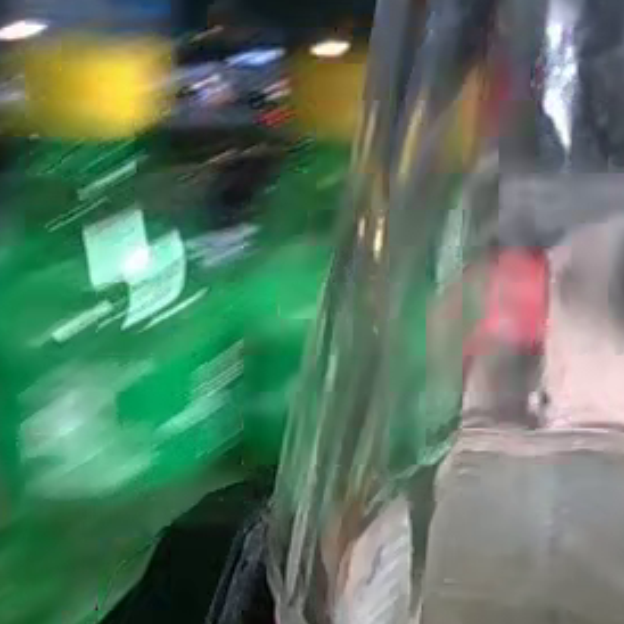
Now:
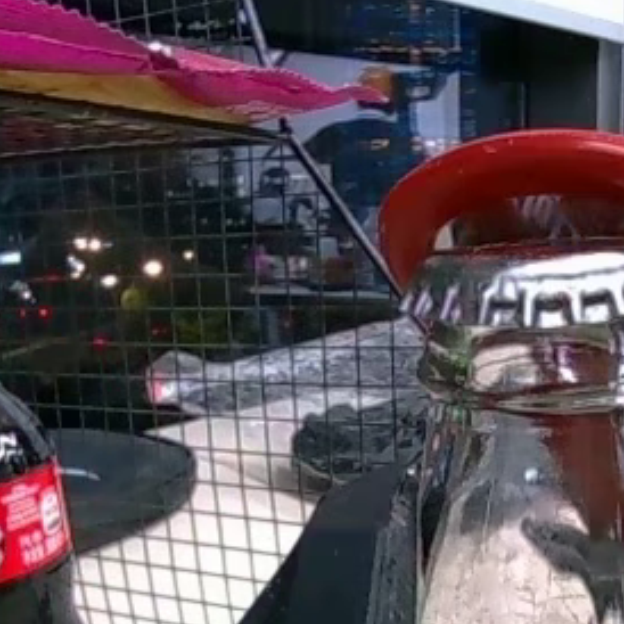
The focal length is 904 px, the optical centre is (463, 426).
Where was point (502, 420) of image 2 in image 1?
moved
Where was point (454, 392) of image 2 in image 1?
moved
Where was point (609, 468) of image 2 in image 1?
moved
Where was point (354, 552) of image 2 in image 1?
on the gripper
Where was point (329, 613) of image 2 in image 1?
on the gripper
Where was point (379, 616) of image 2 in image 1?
on the gripper
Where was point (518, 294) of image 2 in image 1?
out of view
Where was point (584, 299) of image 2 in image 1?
out of view
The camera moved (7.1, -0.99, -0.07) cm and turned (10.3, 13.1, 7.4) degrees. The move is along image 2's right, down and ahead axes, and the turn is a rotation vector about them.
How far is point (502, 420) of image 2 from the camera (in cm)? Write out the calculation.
Same point in image 1: it moved, so can't triangulate
Depth ~ 8.9 cm
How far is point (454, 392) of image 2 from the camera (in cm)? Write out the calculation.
Same point in image 1: it moved, so can't triangulate
Depth ~ 9.0 cm
